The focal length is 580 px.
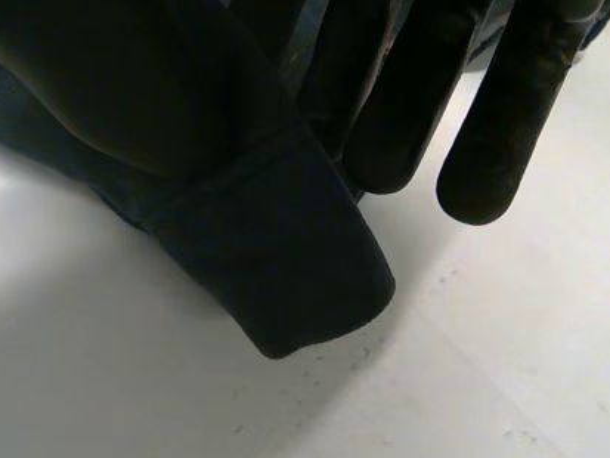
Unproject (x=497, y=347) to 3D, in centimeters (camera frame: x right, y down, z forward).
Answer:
(5.5, 3.4, 16.9)

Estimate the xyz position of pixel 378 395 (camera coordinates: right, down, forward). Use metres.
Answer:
(0.018, 0.040, 0.141)

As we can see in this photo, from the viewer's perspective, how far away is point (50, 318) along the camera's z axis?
0.386 feet

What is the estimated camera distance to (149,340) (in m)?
0.124

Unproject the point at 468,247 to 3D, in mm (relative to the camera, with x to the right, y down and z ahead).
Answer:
(54, 6, 194)

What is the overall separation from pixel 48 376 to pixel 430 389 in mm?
90

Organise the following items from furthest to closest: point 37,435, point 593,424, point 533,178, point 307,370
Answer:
point 533,178 → point 593,424 → point 307,370 → point 37,435

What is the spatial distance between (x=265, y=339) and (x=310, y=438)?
0.025 meters

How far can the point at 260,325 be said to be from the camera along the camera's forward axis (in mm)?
119

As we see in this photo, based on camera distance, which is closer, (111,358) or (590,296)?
(111,358)

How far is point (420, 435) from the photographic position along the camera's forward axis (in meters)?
0.139

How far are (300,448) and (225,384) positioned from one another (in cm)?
2.1

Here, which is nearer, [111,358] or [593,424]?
[111,358]

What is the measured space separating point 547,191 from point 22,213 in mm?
197

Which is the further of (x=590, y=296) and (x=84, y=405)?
(x=590, y=296)

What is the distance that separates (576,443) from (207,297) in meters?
0.108

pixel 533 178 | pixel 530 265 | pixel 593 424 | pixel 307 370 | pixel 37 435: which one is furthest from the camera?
pixel 533 178

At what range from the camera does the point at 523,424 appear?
6.13 inches

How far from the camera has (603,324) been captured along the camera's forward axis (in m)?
0.200

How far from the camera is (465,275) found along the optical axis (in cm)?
18.4

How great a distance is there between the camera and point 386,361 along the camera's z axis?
0.488 feet

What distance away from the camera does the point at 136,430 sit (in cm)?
11.2

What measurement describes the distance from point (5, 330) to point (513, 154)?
10.4cm
